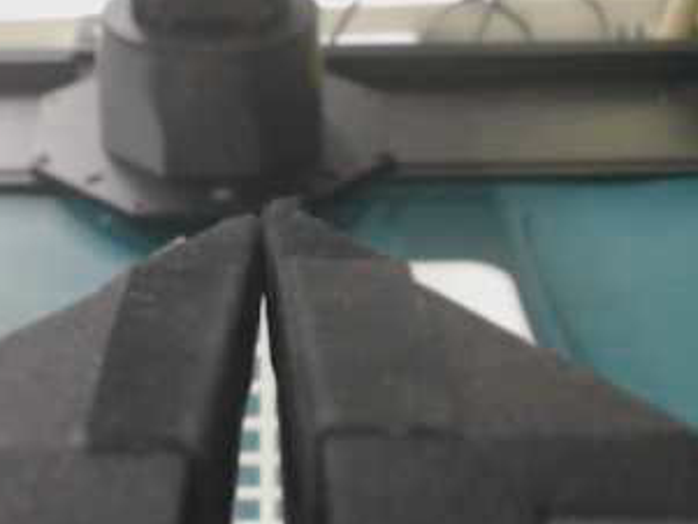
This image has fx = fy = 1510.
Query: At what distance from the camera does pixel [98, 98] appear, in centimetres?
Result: 79.7 cm
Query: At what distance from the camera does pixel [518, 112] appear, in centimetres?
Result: 87.8 cm
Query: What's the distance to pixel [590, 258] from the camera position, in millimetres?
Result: 741 mm
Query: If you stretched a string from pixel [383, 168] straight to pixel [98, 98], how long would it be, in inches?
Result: 6.2 in
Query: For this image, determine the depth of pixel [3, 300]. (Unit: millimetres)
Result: 700 mm
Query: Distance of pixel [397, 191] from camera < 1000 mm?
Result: yes
